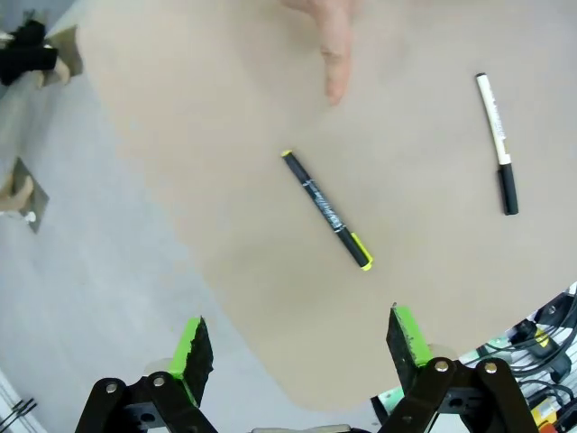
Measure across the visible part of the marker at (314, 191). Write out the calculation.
Physical span ≈ 13.4 cm
Edge pixels: (285, 151), (370, 267)
Span in pixels = √((370 − 285)² + (267 − 151)²) = 144 px
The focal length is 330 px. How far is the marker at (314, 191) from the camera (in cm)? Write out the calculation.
Distance from the camera = focal length × physical span ÷ span in pixels = 330 × 13.4 ÷ 144 = 30.7 cm
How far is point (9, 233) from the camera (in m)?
1.562
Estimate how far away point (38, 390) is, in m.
1.945
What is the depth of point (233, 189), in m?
0.314
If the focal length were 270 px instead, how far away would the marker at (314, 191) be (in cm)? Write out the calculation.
Distance from the camera = focal length × physical span ÷ span in pixels = 270 × 13.4 ÷ 144 = 25.1 cm
